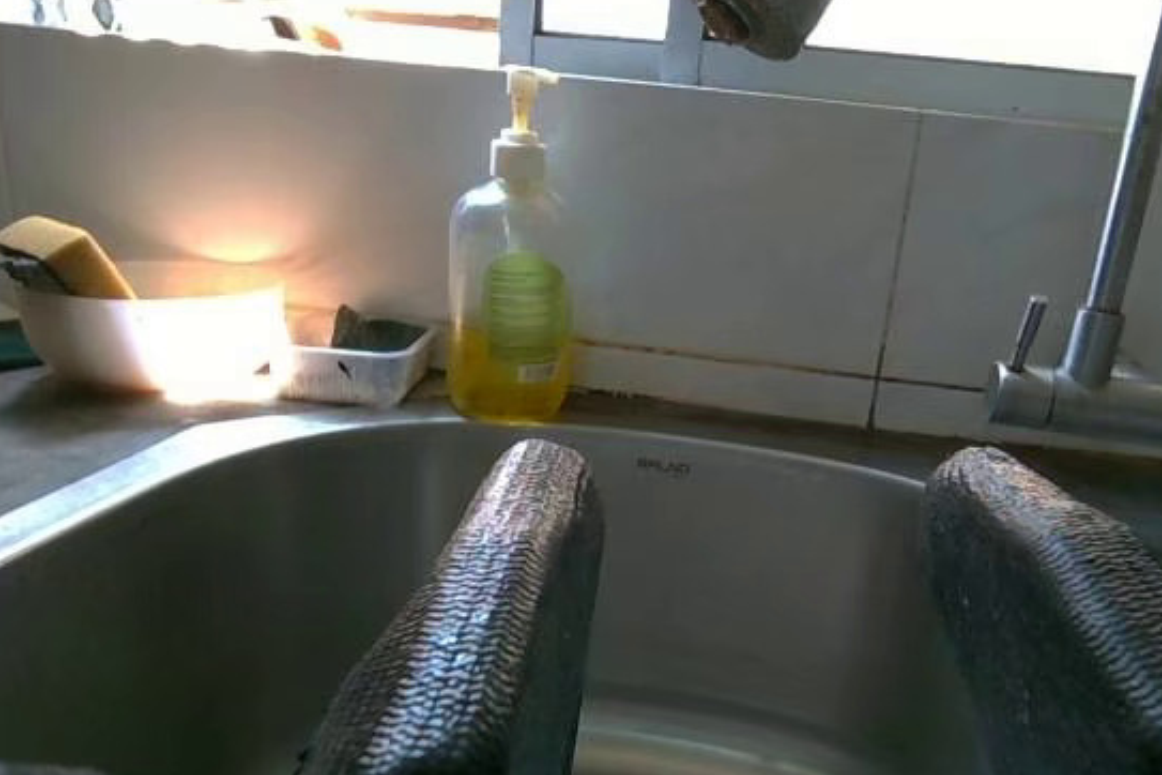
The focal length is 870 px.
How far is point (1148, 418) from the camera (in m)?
0.397
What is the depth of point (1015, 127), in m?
0.476
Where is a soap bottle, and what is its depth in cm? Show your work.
Position in the image: (508, 298)
Edges: (510, 67), (510, 418)
Size in pixels = 418 − 67 = 351 px
Real size ≈ 18.5 cm
Distance from the camera = focal length × real size / size in pixels = 870 × 18.5 / 351 = 45.9 cm
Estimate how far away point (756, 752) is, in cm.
49.7
